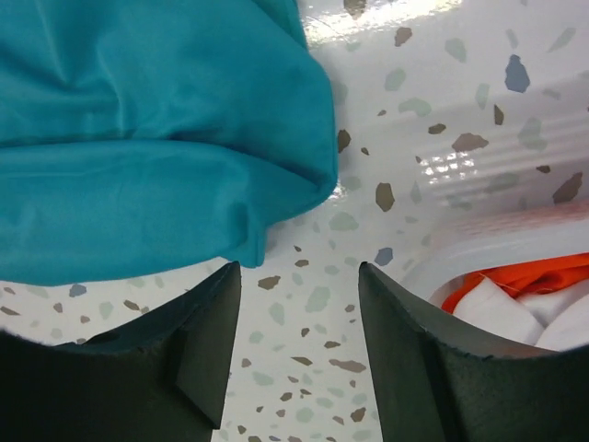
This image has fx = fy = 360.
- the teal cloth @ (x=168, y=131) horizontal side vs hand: left
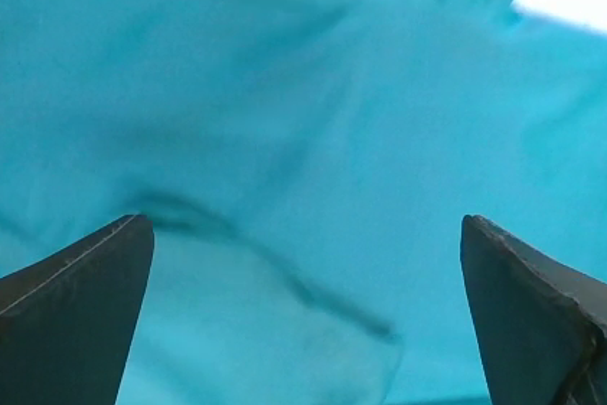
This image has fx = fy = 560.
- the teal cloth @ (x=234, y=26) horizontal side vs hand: left
